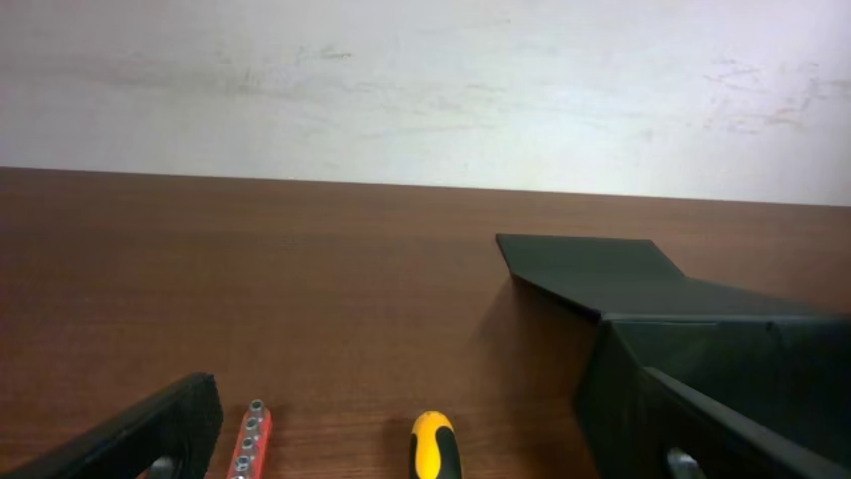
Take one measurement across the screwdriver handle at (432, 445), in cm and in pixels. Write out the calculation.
Actual size: about 2.6 cm
Endpoints: (411, 445), (456, 445)
Apparent size = 456 - 411 = 45 px
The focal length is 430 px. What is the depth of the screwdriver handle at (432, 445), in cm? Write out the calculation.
Depth = focal length * actual size / apparent size = 430 * 2.6 / 45 = 24.8 cm
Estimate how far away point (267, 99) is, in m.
0.56
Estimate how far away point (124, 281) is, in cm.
38.5
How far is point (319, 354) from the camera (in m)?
0.33
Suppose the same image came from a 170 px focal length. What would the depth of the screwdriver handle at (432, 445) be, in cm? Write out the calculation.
Depth = focal length * actual size / apparent size = 170 * 2.6 / 45 = 9.8 cm
